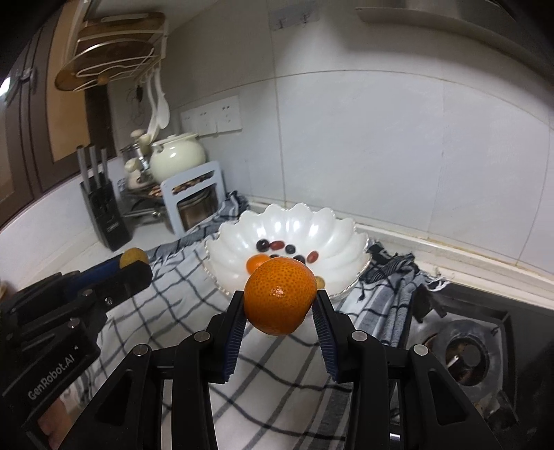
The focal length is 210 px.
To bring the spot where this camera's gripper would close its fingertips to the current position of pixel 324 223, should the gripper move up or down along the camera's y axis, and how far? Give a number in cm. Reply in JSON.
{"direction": "up", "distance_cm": 6.7}

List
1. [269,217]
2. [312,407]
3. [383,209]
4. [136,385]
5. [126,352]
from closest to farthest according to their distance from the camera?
[136,385] < [312,407] < [126,352] < [383,209] < [269,217]

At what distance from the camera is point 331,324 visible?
87 millimetres

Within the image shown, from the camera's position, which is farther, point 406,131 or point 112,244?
point 112,244

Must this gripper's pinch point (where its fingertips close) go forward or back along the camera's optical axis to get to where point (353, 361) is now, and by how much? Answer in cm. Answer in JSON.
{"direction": "back", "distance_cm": 6.2}

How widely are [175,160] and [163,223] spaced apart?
25.4cm

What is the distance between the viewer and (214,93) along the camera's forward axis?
0.454m

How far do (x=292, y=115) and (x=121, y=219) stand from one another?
56.2 cm

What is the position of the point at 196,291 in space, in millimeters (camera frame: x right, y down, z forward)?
(-154, 98, 364)

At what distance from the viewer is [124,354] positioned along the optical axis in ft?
0.777

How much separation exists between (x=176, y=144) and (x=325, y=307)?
0.522m

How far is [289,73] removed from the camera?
0.341 meters

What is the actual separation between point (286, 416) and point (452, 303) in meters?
0.267

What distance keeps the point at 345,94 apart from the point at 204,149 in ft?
1.435

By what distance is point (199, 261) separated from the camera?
441 millimetres

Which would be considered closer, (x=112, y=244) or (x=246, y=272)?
(x=246, y=272)

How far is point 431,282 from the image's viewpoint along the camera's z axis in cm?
31.0

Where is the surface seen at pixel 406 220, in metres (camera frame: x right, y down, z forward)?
(0.254, -0.036, 0.375)

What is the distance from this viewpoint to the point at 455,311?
0.697ft

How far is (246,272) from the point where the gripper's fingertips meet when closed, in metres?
0.268

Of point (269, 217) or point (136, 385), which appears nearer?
point (136, 385)

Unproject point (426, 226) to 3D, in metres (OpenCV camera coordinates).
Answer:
(0.293, -0.023, 0.354)

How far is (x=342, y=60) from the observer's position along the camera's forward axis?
276 mm

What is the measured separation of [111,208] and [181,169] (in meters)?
0.264

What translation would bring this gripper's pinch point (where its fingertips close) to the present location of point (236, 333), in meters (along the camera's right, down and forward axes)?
(-0.021, 0.007, -0.040)

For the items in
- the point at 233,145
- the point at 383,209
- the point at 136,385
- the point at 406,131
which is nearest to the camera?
the point at 136,385

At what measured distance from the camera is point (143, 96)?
454 millimetres
